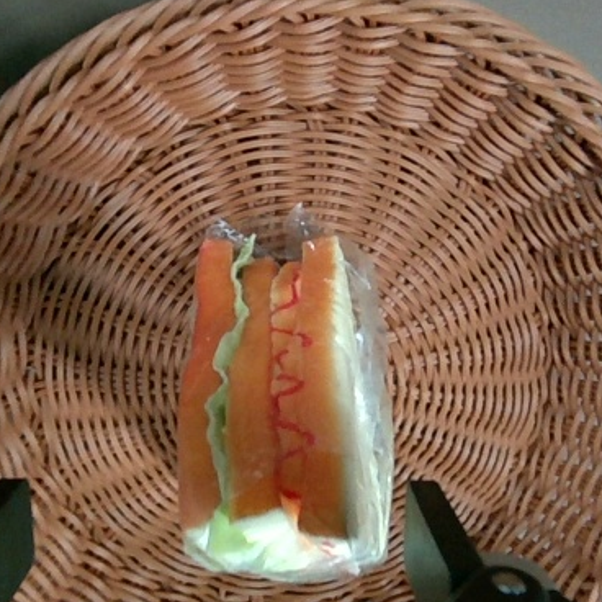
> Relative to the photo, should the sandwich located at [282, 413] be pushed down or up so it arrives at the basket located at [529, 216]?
up
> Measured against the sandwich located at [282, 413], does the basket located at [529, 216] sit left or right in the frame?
right
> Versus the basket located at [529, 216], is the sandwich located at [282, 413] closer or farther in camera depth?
closer
